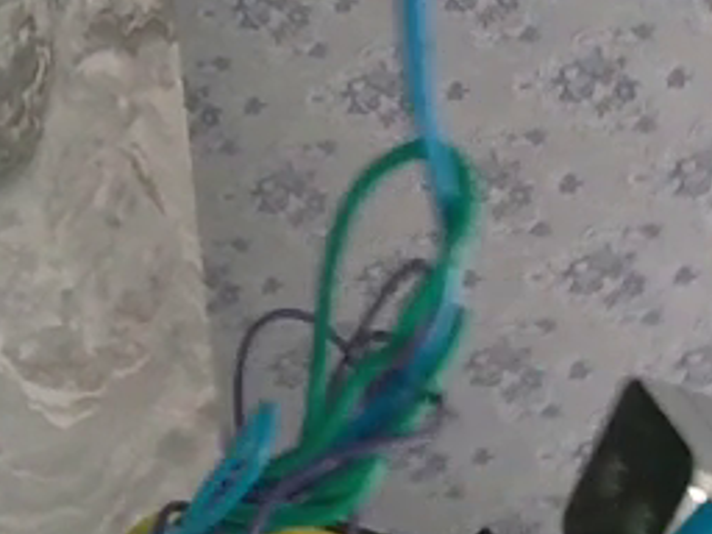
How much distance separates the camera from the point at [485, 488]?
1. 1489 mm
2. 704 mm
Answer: 2.
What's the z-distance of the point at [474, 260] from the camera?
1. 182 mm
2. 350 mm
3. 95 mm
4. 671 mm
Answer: 4.
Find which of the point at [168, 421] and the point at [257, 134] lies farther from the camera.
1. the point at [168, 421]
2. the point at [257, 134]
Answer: 2.
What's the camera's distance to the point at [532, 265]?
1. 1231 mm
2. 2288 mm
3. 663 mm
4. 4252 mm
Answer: 3.
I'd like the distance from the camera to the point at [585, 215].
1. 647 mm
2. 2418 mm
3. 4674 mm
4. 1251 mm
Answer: 1.
